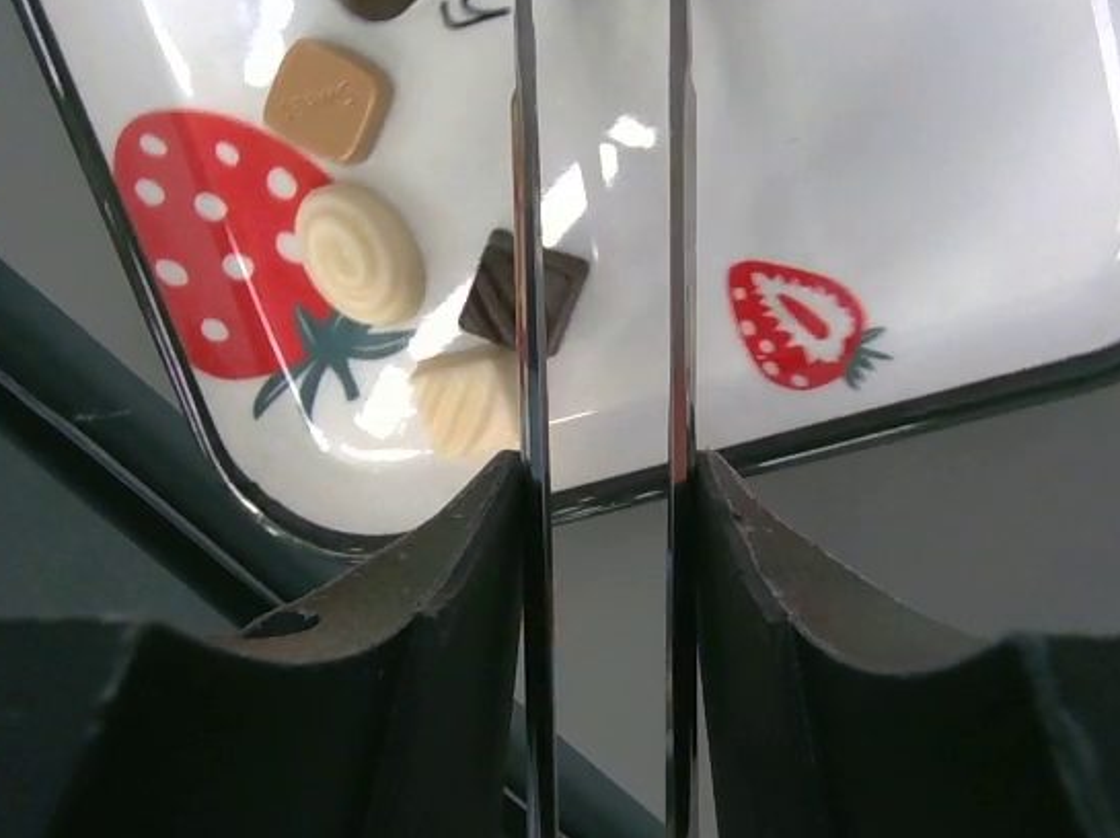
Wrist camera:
Give the horizontal direction the brown square choc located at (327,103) has to move in to be centred in the image.
Answer: right
To get to the brown square choc, what vertical direction in the photo does the dark square need to move in?
Answer: up
Hey, can you tell me if the brown square choc is wider than 17 millimetres?
Answer: Yes
